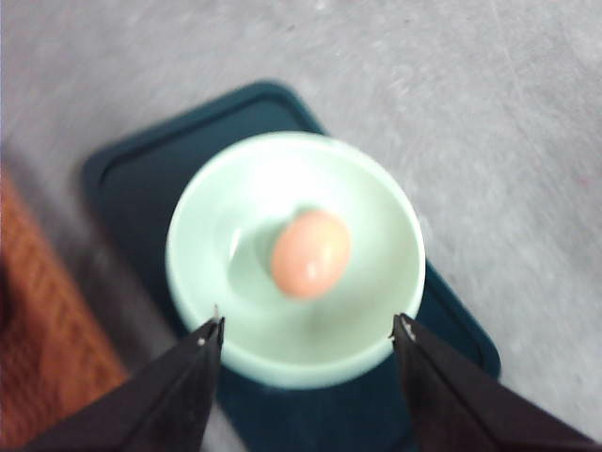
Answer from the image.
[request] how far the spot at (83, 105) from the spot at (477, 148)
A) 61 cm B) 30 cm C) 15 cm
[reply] B)
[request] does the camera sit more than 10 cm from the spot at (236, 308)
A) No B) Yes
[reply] B)
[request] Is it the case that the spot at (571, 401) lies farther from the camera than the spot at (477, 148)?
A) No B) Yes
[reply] A)
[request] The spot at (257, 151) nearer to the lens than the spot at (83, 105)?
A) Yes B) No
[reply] A)
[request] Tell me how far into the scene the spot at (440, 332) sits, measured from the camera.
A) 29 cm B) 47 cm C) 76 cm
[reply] A)
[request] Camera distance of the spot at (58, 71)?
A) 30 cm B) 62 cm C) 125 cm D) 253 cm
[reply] A)
